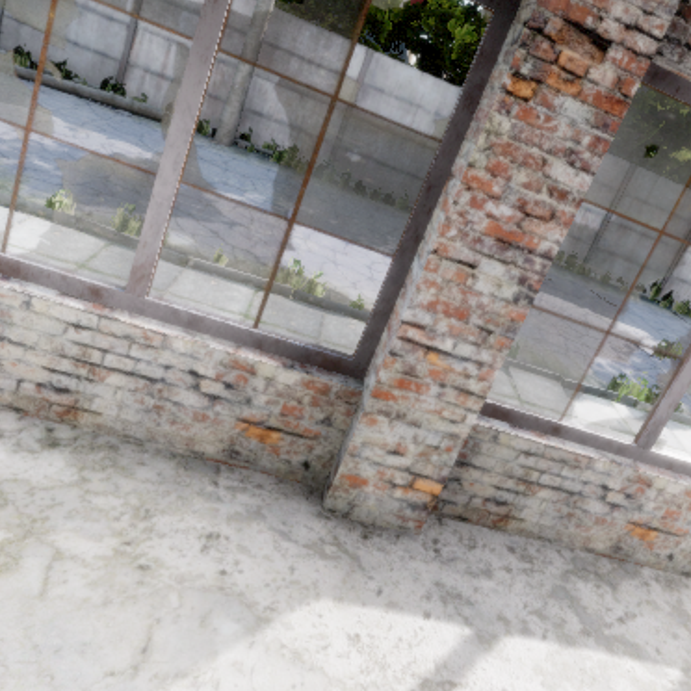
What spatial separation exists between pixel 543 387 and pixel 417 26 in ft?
50.4

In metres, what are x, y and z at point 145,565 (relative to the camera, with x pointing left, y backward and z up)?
(0.85, -2.97, -0.95)

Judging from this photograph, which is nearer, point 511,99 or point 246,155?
point 511,99

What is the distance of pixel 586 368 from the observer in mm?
10566

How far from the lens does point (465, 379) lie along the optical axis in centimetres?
316

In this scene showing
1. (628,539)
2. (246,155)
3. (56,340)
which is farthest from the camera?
(246,155)

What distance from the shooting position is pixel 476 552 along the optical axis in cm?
366

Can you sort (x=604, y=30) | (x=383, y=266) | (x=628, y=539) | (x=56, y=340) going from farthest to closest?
(x=383, y=266) > (x=628, y=539) > (x=56, y=340) > (x=604, y=30)

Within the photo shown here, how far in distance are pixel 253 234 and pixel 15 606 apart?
8.62 meters

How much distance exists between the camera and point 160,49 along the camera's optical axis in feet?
52.3

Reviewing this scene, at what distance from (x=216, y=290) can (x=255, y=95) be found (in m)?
10.1

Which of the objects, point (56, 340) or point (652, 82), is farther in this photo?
point (56, 340)

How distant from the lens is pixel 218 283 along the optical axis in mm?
8578

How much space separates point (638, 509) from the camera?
381 centimetres

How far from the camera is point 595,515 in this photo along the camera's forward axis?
383cm

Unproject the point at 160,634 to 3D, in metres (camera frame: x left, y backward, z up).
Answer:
(0.71, -2.71, -1.14)

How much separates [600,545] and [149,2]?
16.8m

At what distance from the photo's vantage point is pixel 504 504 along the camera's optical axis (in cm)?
379

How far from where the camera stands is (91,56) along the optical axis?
16.1 m

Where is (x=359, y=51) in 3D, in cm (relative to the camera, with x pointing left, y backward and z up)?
(-39, -1566, 812)

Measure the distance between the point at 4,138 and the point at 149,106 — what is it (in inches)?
209

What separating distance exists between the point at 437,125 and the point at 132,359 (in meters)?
15.1
